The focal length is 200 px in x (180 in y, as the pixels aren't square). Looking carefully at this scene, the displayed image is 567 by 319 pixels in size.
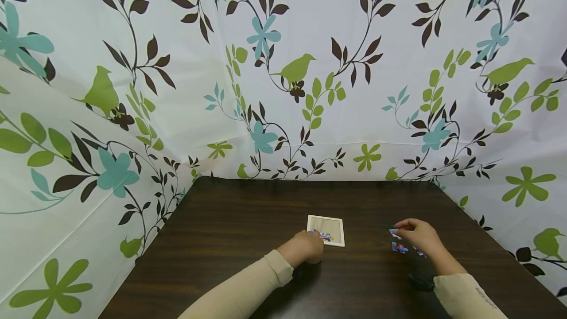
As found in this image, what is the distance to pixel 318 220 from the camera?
0.655 meters

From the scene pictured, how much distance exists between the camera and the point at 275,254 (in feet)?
1.356

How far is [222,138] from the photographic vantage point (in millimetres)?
682

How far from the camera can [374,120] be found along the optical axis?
2.049ft

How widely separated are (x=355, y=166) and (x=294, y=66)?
442 mm

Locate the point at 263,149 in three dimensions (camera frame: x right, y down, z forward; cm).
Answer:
(-7.2, -3.5, 65.5)

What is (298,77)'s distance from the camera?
1.746 ft

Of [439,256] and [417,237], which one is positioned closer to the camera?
[439,256]

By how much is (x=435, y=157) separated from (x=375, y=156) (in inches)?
8.17

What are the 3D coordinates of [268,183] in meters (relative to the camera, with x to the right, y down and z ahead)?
(-0.078, 0.114, 0.876)

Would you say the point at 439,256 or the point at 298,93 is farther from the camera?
the point at 298,93

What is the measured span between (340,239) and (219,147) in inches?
20.06

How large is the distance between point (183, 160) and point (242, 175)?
236mm

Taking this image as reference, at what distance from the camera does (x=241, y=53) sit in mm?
485

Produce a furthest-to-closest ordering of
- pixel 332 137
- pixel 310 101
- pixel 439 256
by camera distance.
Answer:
1. pixel 332 137
2. pixel 310 101
3. pixel 439 256

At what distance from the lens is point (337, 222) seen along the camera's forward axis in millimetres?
650

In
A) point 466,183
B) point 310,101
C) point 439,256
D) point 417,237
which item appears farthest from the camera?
point 466,183

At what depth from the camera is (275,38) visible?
47.4 cm

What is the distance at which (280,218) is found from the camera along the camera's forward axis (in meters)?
0.659

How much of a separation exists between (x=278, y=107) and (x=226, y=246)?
0.450m

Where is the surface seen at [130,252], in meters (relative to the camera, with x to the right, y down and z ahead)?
(-0.372, 0.247, 0.484)

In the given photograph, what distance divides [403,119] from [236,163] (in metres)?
0.592

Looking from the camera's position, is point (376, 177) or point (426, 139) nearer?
point (426, 139)
